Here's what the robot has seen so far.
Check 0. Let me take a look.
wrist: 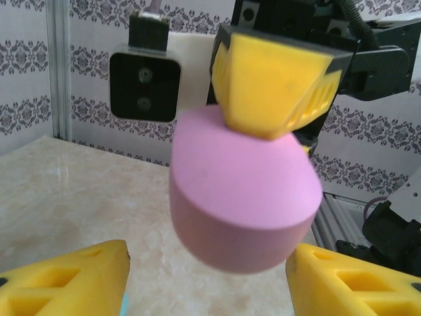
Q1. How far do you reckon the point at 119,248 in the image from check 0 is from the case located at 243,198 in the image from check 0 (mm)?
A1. 50

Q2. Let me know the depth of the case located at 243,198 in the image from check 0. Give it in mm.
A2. 57

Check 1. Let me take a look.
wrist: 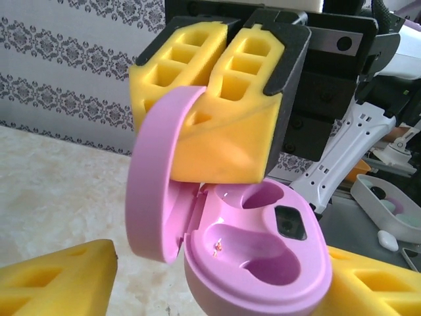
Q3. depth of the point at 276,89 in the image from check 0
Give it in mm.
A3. 78

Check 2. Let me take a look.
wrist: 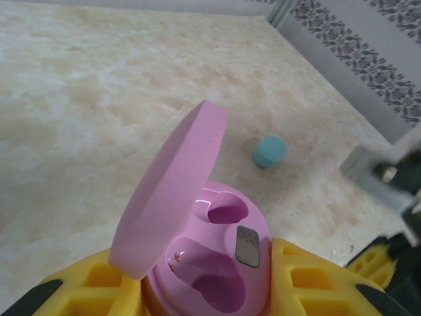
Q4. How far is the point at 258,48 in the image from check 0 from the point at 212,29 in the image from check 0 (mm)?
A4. 584

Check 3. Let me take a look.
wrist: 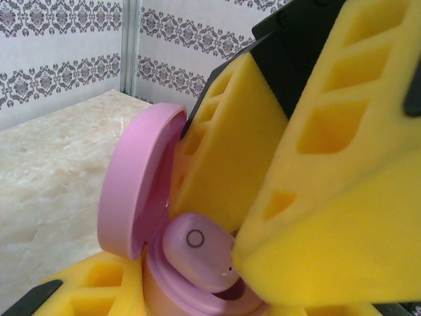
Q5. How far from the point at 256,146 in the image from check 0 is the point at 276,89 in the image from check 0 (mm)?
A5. 20

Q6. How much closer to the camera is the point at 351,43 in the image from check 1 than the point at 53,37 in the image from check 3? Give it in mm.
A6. 450

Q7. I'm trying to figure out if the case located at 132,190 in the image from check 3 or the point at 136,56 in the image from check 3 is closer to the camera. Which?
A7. case located at 132,190 in the image from check 3

